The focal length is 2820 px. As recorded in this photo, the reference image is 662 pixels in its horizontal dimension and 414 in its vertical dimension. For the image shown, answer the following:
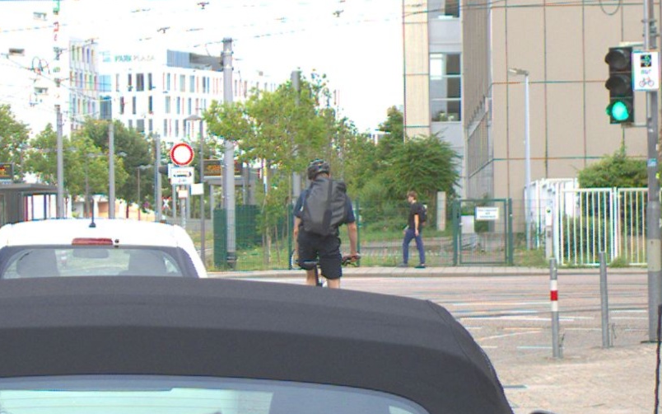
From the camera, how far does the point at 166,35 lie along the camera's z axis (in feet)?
231

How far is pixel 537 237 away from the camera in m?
71.8

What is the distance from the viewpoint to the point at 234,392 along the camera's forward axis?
4.57 m

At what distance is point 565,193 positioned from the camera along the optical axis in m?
79.8

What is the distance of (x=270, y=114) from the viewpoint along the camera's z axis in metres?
77.0

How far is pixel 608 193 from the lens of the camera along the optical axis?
74.8 metres
